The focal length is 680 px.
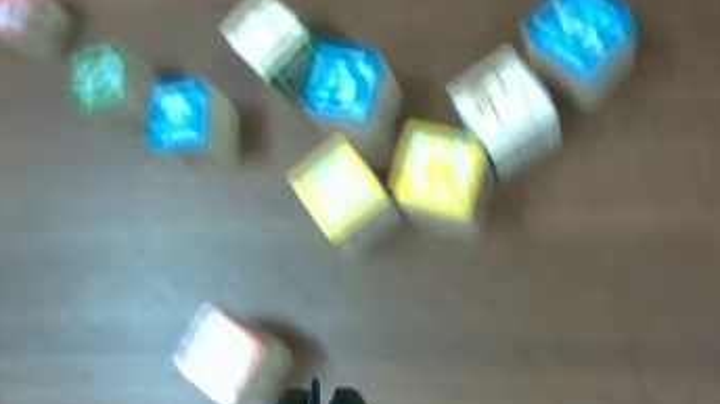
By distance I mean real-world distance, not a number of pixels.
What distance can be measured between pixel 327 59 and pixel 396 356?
0.128m

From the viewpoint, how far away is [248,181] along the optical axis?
323 mm

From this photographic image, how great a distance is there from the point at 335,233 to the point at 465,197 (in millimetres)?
53

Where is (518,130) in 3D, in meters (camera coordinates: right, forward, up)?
(0.060, 0.261, 0.027)

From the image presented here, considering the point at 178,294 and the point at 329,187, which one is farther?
the point at 178,294

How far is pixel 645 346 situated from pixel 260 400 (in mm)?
153

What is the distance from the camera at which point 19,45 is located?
1.229 ft

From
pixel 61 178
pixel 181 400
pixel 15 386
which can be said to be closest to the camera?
pixel 181 400

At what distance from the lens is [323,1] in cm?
33.7

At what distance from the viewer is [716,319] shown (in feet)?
0.828

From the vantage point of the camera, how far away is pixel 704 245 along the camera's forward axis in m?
0.260

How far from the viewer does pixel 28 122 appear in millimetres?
375

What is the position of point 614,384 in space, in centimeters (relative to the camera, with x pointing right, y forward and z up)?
(9.3, 25.7, -6.7)

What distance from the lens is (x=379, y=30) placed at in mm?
323

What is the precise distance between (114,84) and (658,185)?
247mm

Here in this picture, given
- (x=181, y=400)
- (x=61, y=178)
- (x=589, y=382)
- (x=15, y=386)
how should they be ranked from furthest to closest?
(x=61, y=178), (x=15, y=386), (x=181, y=400), (x=589, y=382)

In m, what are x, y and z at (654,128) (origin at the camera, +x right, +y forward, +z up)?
(0.117, 0.275, 0.029)

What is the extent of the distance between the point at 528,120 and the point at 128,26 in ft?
0.764

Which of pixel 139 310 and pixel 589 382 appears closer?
pixel 589 382

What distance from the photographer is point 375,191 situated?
27.0 cm

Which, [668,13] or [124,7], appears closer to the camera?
[668,13]

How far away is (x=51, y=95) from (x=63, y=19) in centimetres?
4.5

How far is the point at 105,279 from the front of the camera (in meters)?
0.333
